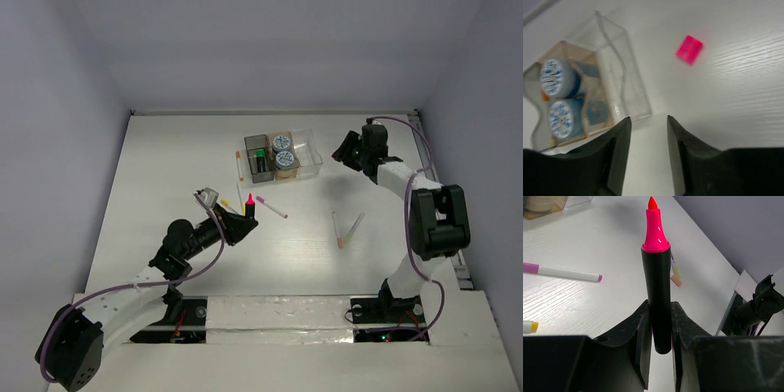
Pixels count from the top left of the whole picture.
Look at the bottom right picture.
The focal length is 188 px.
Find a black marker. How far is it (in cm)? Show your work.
Position in the image: (657, 285)
Edge pixels: (645, 276), (669, 274)
Apparent size = sqrt((669 - 645)^2 + (276 - 274)^2) = 24 px
Physical size ≈ 1.4 cm
Distance from the camera = focal length * physical size / apparent size = 188 * 1.4 / 24 = 11.0 cm
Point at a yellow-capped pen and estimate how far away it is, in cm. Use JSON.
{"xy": [524, 326], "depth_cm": 21.9}
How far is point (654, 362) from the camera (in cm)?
10.9
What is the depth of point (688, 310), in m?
0.43
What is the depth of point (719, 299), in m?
0.54
